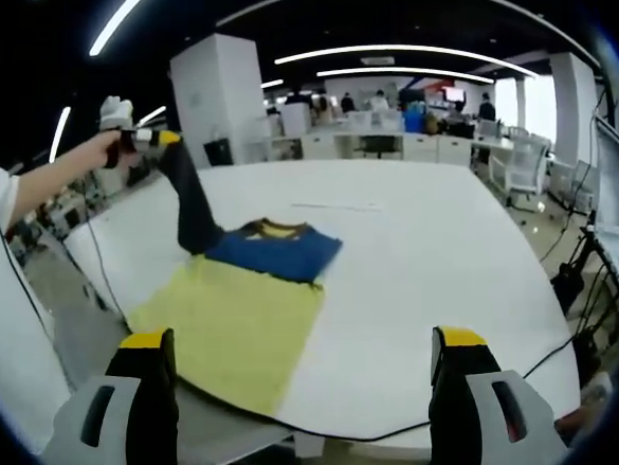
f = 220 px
Question: How far is the surface at column 224, row 81 to the surface at column 283, row 156, in feet? Round it.
Answer: Around 6 feet.

Question: Which is nearer to us in this shot, the surface at column 204, row 163 or the surface at column 331, row 246?
Answer: The surface at column 331, row 246.

Question: Where along the depth axis is the surface at column 179, row 74, counting from the camera, in feet? Round it.
Answer: Around 8 feet.

Question: What's farther from the viewpoint: the surface at column 224, row 81 or the surface at column 325, row 96?
Answer: The surface at column 325, row 96.

Question: What's the z-distance of the surface at column 280, row 130 from the camera, in feet? Round it.
Answer: Around 9 feet.

Question: Can you estimate how far the surface at column 280, row 130 is from the surface at column 179, row 74, in feet? Round it.
Answer: Around 7 feet.

Question: In this picture, how far from the camera is the surface at column 283, row 156, in feet? Round it.
Answer: Around 12 feet.

Question: Could you work out the distance between the surface at column 204, row 163 and the surface at column 325, row 96, in feet? Round it.
Answer: Around 9 feet.

